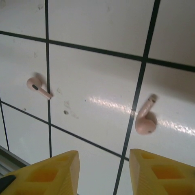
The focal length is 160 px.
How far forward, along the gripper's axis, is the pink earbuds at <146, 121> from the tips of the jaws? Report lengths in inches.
1.7 in

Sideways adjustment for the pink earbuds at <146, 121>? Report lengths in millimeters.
36 mm to the right

